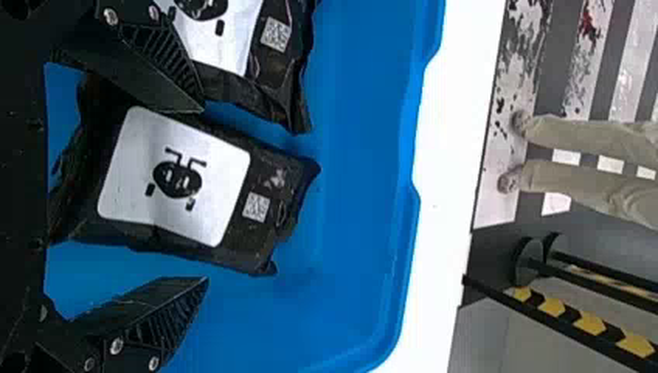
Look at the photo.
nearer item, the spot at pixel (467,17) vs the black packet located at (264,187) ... The black packet located at (264,187)
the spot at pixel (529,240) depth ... 206.8 cm
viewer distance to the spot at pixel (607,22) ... 210.3 cm
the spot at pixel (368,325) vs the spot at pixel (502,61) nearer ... The spot at pixel (368,325)
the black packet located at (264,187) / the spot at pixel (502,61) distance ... 174.2 cm
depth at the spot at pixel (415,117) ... 20.5 cm
